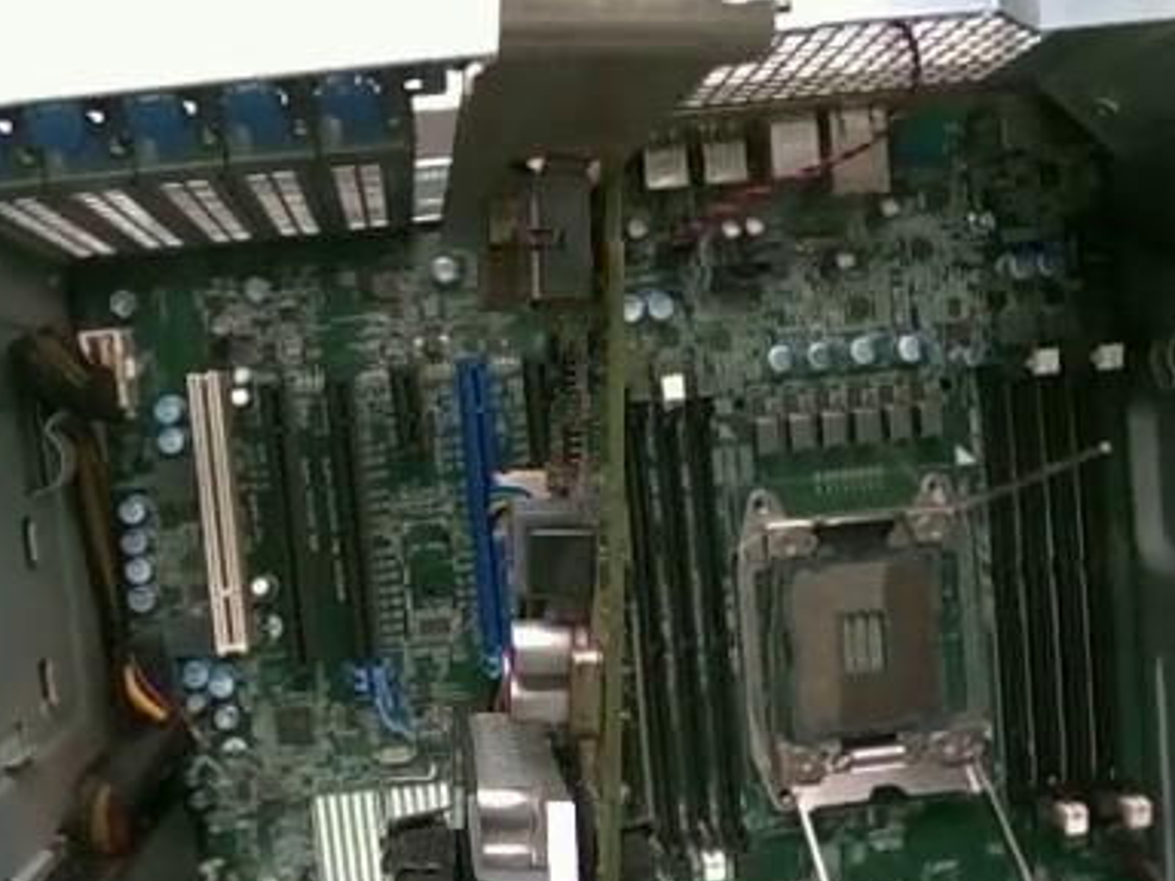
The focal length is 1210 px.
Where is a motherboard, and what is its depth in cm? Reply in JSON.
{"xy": [870, 494], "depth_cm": 38.3}
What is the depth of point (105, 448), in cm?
37.5
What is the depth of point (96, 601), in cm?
37.0
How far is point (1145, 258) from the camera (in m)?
0.365
